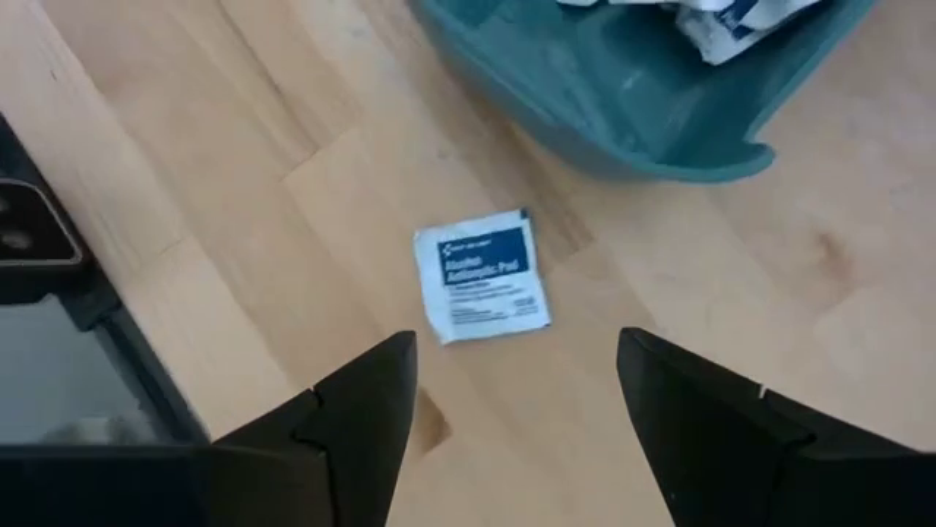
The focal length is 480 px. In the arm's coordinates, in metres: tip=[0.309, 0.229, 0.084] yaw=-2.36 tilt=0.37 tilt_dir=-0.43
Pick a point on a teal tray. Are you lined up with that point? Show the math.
Teal tray: at (642, 101)
Where the gripper would land: (524, 311)
Offset right in the image ≈ 0.046 m
Offset up in the image ≈ 0.082 m
Image right, in the arm's axes = (cos(yaw), sin(yaw)) = (cos(-2.36), sin(-2.36)) = (-0.710, -0.704)
Image up, in the arm's axes = (-sin(yaw), cos(yaw)) = (0.704, -0.710)
Move = offset right × image right + offset up × image up = 0.046 × (-0.710, -0.704) + 0.082 × (0.704, -0.710) = (0.025, -0.091) m
Target = tip + move = (0.309, 0.229) + (0.025, -0.091) = (0.334, 0.138) m
Distance to move = √(0.025² + (-0.091)²) = 0.094 m
Lined up (within 0.02 m)? 0.094 ≥ 0.02, so no
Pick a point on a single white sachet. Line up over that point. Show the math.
Single white sachet: at (480, 275)
Where the gripper would land: (524, 311)
Offset right in the image ≈ -0.016 m
Offset up in the image ≈ 0.013 m
Image right, in the arm's axes = (cos(yaw), sin(yaw)) = (cos(-2.36), sin(-2.36)) = (-0.710, -0.704)
Image up, in the arm's axes = (-sin(yaw), cos(yaw)) = (0.704, -0.710)
Move = offset right × image right + offset up × image up = -0.016 × (-0.710, -0.704) + 0.013 × (0.704, -0.710) = (0.021, 0.002) m
Target = tip + move = (0.309, 0.229) + (0.021, 0.002) = (0.330, 0.231) m
Distance to move = √(0.021² + 0.002²) = 0.021 m
Lined up to begin with (within 0.02 m)? 0.021 ≥ 0.02, so no
